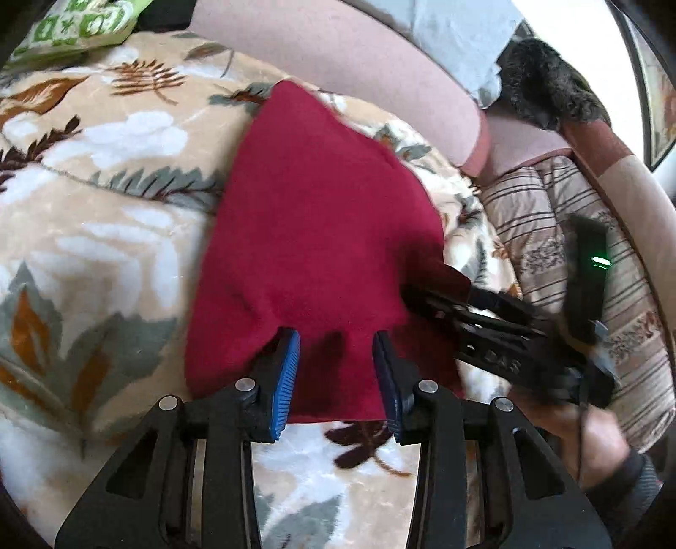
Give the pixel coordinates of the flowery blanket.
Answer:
[105, 139]

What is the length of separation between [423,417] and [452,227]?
0.33m

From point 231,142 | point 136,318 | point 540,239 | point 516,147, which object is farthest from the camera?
point 516,147

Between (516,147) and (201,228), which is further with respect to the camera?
(516,147)

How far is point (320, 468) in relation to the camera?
4.42 inches

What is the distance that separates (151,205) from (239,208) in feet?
0.22

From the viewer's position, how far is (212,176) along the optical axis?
0.556ft

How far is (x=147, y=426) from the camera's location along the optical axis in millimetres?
52

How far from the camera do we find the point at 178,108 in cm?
17.6

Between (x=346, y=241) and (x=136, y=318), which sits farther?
(x=346, y=241)

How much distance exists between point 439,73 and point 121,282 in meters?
0.61

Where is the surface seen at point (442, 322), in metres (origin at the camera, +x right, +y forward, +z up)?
(0.065, 0.146, -0.028)

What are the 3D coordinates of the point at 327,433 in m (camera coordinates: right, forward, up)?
(-0.004, 0.125, -0.087)

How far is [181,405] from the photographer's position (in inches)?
2.56

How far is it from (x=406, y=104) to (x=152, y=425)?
512 mm

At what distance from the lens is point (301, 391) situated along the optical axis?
4.58 inches

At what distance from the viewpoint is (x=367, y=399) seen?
12.8cm

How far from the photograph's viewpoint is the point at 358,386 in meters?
0.13
